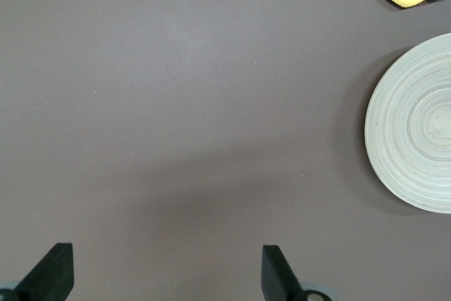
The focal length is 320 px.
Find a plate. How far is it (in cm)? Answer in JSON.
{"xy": [407, 121], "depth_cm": 52.9}
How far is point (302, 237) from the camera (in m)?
0.58
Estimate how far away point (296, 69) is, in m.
0.54
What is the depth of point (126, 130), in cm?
56.4
